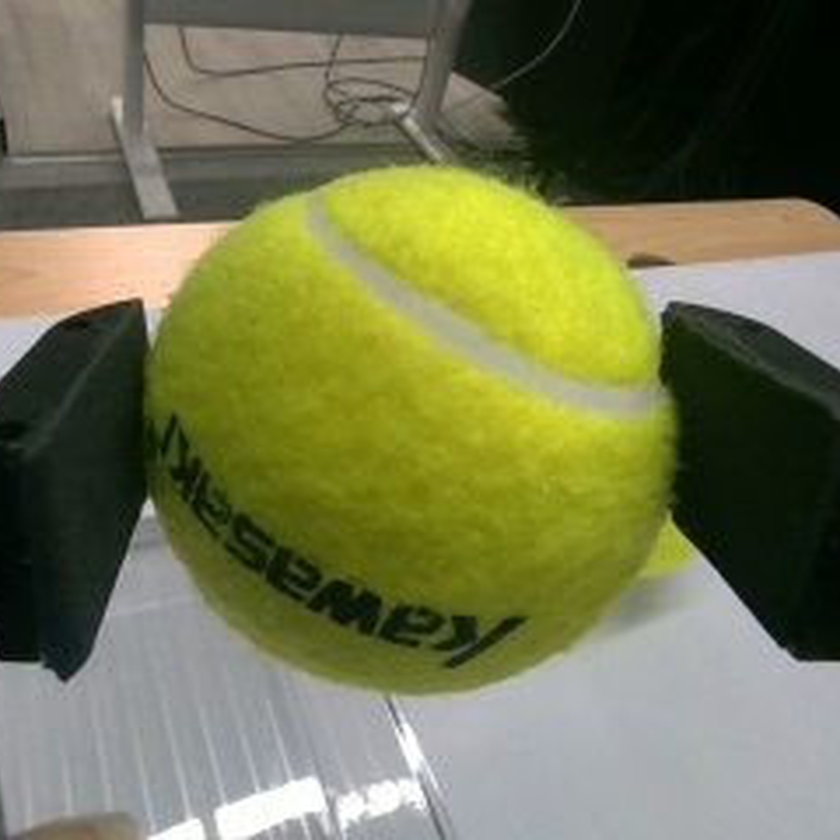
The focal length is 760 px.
Query: Set the gripper width for the tennis ball at (407, 428): how wide is it?
Result: 6.7 centimetres.
